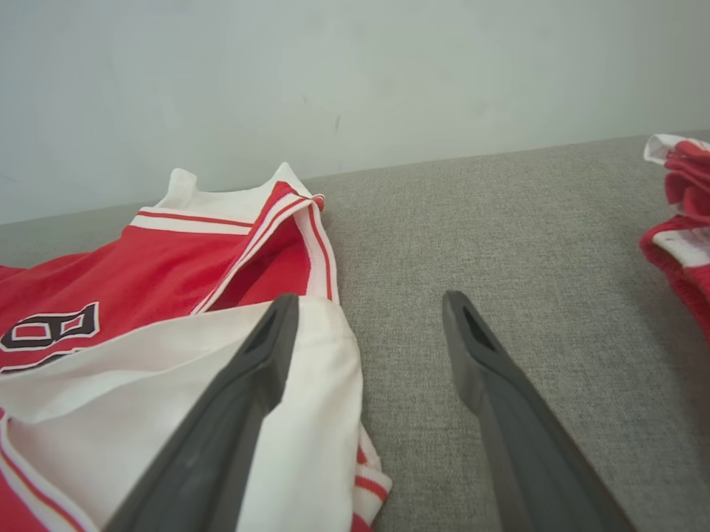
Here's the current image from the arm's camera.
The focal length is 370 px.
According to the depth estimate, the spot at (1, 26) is 18.3 inches from the camera.
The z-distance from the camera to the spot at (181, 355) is 6.0 inches.
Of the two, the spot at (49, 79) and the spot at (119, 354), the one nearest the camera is the spot at (119, 354).
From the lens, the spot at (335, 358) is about 6.0 inches away.
